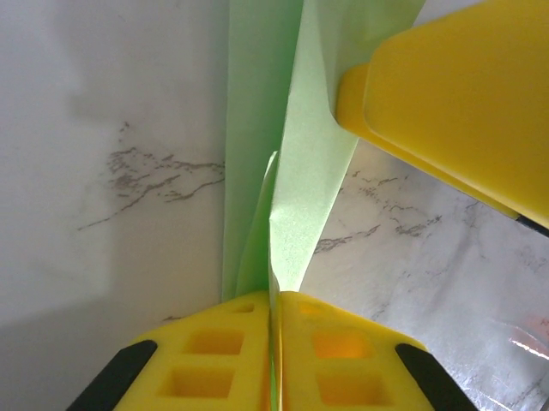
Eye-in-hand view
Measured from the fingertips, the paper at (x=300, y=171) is 4cm away.
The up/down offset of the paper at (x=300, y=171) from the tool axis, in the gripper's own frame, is 4cm up.
